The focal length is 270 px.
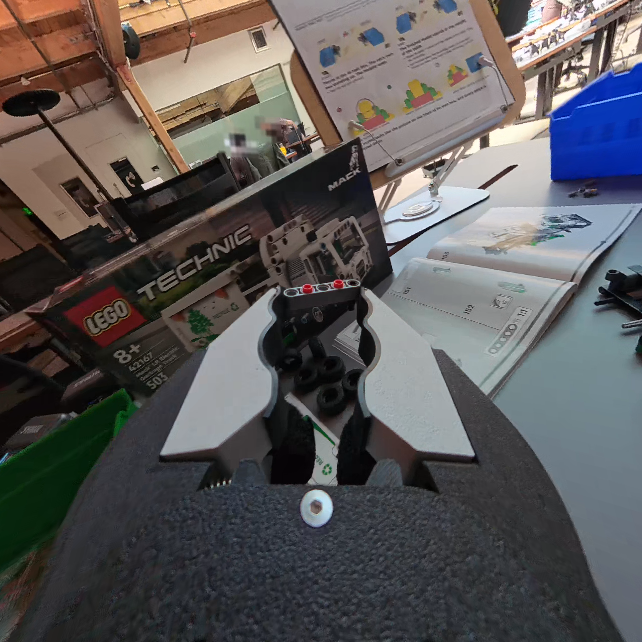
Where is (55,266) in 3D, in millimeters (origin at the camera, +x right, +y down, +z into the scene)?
(-2138, -437, 2165)

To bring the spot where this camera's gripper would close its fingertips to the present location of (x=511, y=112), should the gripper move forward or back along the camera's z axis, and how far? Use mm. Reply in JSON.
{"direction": "forward", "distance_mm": 278}

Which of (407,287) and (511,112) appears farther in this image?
(511,112)

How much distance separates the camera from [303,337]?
35.6cm

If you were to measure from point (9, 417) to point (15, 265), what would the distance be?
1735mm

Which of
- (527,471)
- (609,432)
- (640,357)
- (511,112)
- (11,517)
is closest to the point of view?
(527,471)

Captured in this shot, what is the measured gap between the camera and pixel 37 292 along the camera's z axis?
82.59 inches

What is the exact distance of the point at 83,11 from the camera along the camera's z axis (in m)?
3.55

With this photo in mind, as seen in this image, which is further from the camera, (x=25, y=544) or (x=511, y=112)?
(x=511, y=112)

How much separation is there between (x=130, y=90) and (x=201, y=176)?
17.945 feet

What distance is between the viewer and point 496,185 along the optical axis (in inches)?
20.64

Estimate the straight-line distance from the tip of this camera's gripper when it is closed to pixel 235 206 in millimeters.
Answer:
167

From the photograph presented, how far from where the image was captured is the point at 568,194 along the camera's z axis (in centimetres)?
41.1

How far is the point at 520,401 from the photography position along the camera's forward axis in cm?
21.4

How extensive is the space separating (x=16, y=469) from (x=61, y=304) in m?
0.15

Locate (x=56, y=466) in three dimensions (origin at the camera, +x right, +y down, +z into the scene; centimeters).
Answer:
(-23.6, 13.0, 24.1)

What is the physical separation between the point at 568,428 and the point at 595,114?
1.483 feet

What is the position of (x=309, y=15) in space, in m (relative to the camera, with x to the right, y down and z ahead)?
(-0.017, -0.445, 0.392)

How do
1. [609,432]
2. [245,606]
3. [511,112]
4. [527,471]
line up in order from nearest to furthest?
1. [245,606]
2. [527,471]
3. [609,432]
4. [511,112]

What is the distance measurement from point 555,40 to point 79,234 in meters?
5.20

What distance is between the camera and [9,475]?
0.23 m

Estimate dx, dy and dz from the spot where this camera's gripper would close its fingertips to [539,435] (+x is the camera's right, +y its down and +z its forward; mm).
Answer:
(155, 96, 39)

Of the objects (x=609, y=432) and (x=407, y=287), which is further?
(x=407, y=287)

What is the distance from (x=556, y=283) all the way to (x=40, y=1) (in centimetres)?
592.2

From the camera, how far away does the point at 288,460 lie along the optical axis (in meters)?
0.24

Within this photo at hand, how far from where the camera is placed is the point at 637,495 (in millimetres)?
153

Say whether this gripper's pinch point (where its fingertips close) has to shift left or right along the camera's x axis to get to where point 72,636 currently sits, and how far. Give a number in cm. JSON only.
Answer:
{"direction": "left", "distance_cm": 3.4}
